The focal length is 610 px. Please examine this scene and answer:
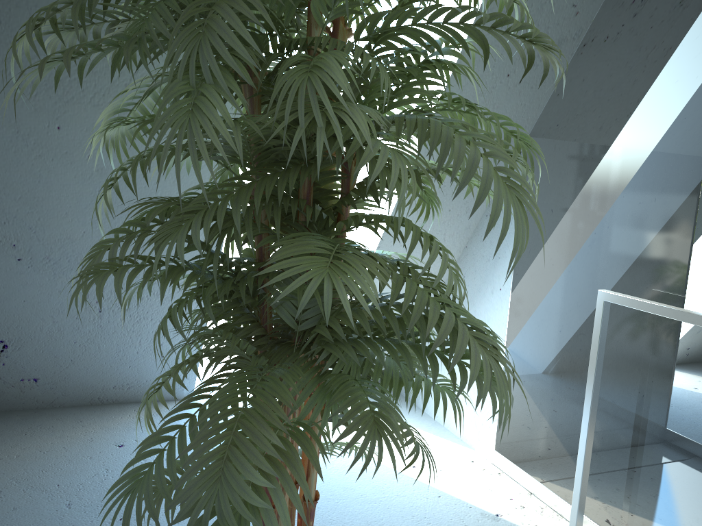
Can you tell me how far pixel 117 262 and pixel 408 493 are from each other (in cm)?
160

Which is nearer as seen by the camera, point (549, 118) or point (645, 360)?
point (645, 360)

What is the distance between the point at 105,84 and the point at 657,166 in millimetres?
1669

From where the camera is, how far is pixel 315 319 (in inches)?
43.9

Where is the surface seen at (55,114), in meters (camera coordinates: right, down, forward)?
(-0.88, -0.44, 1.82)

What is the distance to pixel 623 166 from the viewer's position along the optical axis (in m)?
1.95

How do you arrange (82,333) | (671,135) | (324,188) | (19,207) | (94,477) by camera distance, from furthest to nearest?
(82,333), (94,477), (19,207), (671,135), (324,188)

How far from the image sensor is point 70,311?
95.4 inches

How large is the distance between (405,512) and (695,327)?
1.13 meters

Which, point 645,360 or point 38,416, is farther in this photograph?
point 38,416

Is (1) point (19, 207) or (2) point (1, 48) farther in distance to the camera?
(1) point (19, 207)

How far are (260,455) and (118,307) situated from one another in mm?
1859

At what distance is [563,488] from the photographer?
7.16ft

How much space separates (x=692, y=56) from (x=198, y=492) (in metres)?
1.75

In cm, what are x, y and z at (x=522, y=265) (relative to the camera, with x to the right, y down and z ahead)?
(68, 1, 241)

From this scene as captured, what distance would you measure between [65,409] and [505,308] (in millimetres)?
2054

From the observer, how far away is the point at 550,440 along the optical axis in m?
2.25

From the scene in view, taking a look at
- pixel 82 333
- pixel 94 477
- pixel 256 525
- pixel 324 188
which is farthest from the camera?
pixel 82 333

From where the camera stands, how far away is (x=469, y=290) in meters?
2.75

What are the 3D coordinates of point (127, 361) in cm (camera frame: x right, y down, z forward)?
(-101, 45, 274)

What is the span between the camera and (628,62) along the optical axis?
6.36 feet

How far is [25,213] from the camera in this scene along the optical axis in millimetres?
2040

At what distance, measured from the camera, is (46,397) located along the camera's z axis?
277 cm
